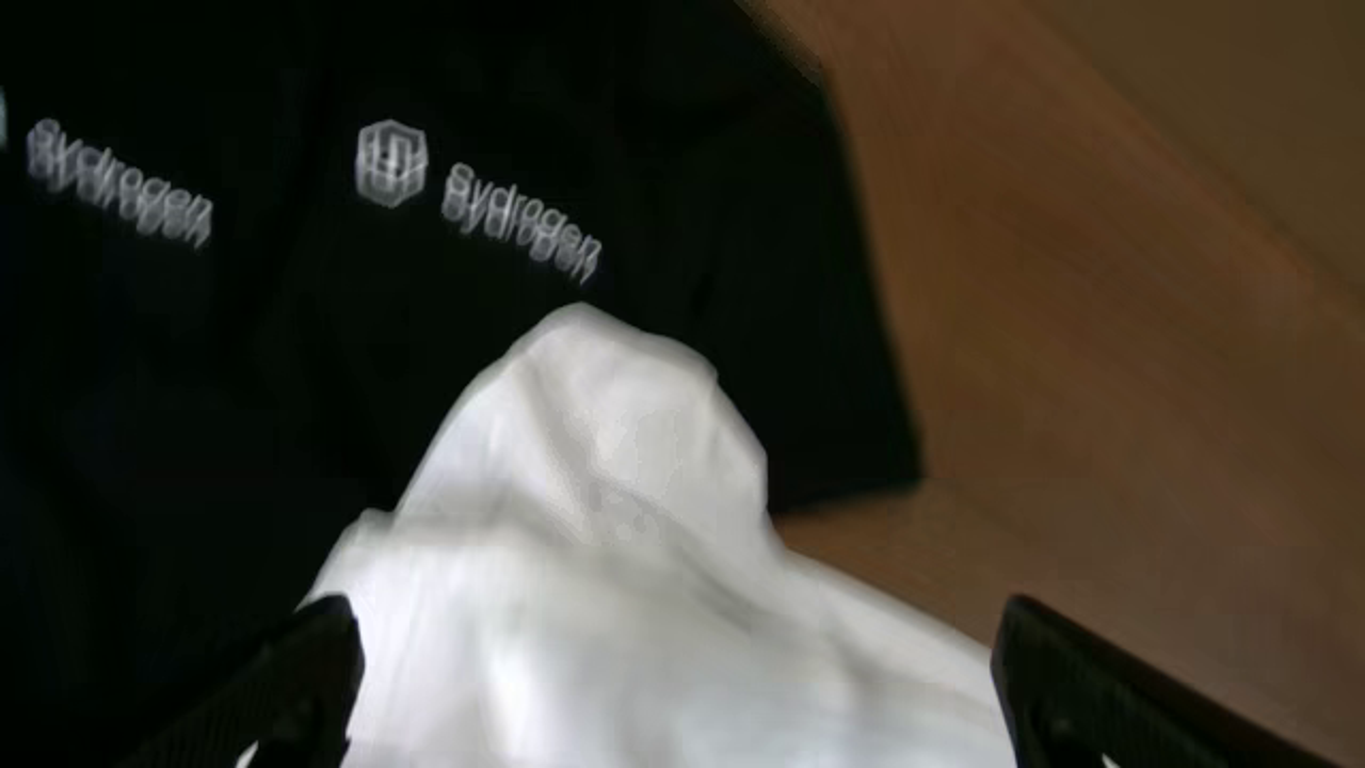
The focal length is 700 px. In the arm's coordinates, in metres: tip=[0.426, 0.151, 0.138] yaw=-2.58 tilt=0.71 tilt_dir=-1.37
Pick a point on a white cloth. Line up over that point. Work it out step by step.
White cloth: pixel (604, 628)
Spot straight below the gripper: (556, 571)
Gap right in the image ≈ 0.017 m
Gap up in the image ≈ -0.019 m
Image right, in the arm's axes = (cos(yaw), sin(yaw)) = (cos(-2.58), sin(-2.58)) = (-0.846, -0.533)
Image up, in the arm's axes = (-sin(yaw), cos(yaw)) = (0.533, -0.846)
Move = gap right × image right + gap up × image up = 0.017 × (-0.846, -0.533) + (-0.019) × (0.533, -0.846) = (-0.025, 0.007) m
Goal = tip + move = (0.426, 0.151) + (-0.025, 0.007) = (0.401, 0.158) m
Distance to move = √((-0.025)² + 0.007²) = 0.026 m
Lined up already (within 0.02 m)? 0.026 ≥ 0.02, so no
